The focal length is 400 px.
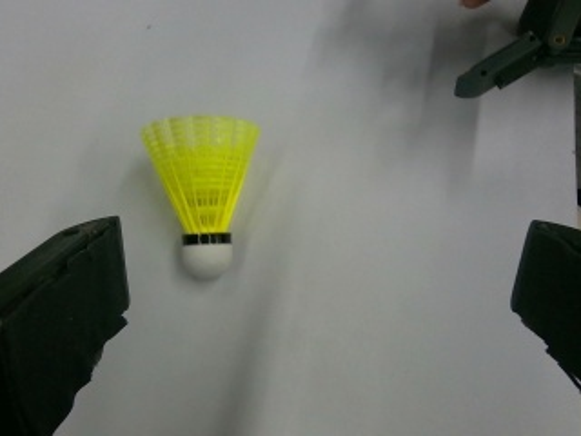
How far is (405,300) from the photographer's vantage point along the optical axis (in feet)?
0.760

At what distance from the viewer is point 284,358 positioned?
0.213 meters

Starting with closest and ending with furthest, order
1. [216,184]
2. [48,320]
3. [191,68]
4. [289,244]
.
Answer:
[48,320], [216,184], [289,244], [191,68]

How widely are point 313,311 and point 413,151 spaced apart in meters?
0.127

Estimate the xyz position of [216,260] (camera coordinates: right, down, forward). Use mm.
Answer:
(-38, 22, 204)

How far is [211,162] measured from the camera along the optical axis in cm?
19.6

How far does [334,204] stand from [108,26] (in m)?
0.201

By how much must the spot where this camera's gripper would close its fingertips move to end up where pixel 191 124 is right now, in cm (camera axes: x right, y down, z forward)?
(-5.5, -5.3, 7.6)

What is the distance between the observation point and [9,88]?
0.247 metres

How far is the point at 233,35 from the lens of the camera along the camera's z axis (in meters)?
0.281

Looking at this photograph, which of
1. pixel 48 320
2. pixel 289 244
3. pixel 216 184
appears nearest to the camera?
pixel 48 320

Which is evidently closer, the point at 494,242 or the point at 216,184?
the point at 216,184

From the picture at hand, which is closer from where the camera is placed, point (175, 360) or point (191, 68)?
point (175, 360)

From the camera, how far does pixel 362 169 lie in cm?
25.7

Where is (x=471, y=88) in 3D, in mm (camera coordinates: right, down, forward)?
(96, -69, 211)

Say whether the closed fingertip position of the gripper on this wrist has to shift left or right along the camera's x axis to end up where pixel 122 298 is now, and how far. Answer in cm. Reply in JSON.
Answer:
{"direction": "left", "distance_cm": 4.5}

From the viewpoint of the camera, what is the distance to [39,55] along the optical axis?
0.844ft

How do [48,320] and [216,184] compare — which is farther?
[216,184]

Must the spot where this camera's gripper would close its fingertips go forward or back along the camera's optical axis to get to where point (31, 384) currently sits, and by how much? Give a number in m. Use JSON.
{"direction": "back", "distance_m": 0.054}

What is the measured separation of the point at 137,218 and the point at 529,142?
26.9 centimetres

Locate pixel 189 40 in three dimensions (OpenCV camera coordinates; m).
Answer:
(-0.071, -0.125, 0.276)

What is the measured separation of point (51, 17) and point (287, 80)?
0.170 metres

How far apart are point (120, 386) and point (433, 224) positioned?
20.1 centimetres

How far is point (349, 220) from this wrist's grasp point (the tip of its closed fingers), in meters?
0.134

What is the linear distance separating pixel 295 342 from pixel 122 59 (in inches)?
8.52

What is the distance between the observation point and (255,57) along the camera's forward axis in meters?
0.277

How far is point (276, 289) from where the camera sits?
224mm
